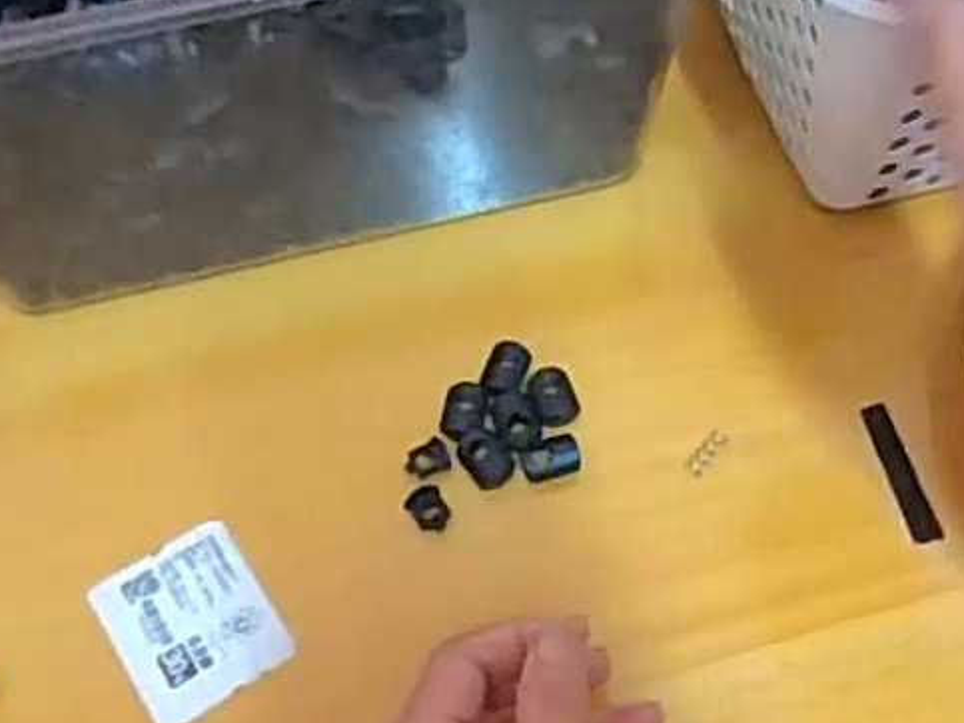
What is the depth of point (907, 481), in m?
0.426
